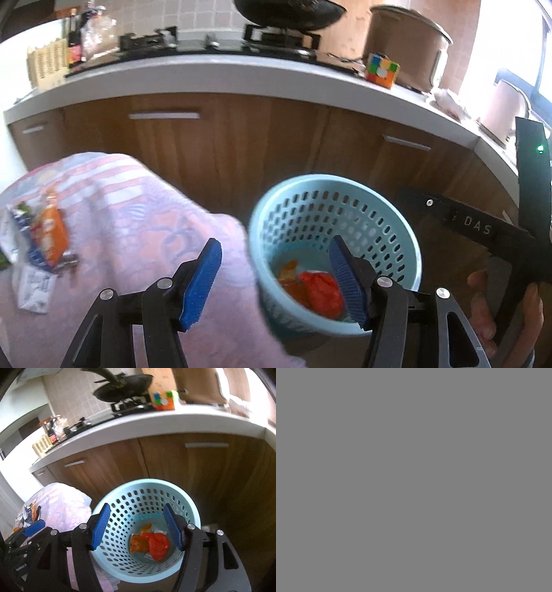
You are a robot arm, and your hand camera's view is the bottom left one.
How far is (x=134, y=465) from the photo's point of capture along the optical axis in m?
0.362

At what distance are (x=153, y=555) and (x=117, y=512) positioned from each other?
0.645 feet

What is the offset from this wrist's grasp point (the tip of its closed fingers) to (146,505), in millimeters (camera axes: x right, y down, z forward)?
(31, 53, 243)

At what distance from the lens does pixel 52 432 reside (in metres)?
0.703

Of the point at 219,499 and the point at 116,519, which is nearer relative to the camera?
the point at 116,519

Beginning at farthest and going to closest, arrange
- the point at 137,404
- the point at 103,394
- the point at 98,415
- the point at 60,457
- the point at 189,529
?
the point at 98,415 > the point at 137,404 > the point at 60,457 > the point at 103,394 > the point at 189,529

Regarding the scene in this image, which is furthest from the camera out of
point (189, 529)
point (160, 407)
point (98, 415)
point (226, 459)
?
point (98, 415)

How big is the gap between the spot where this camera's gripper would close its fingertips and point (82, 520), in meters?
0.199

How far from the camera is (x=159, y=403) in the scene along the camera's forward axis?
0.745 ft

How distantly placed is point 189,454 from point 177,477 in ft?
0.327

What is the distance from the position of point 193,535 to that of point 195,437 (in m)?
0.264

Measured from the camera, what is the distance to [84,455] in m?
0.361

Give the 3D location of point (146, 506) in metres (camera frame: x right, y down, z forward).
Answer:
(0.033, 0.096, 0.377)

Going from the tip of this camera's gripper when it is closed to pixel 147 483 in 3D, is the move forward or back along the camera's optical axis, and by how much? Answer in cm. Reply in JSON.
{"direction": "forward", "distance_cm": 17.9}

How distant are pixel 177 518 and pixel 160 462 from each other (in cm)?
26.4

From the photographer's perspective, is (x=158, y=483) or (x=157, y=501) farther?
(x=157, y=501)

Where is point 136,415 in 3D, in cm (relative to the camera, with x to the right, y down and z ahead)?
(-0.2, -18.0, 26.0)

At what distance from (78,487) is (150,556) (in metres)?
0.513

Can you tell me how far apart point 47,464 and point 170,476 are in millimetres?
632

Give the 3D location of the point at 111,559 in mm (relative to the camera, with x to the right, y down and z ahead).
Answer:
(-65, 200, 208)

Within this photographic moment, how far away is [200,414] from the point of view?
0.182 m

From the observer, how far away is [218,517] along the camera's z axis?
48.7 centimetres

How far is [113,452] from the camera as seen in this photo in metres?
0.335

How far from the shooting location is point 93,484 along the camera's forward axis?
490 millimetres

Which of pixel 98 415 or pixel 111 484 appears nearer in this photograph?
pixel 111 484

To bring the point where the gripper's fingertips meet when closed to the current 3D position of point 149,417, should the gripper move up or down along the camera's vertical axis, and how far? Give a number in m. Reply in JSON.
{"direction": "up", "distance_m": 0.185}

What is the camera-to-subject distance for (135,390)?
1.086 feet
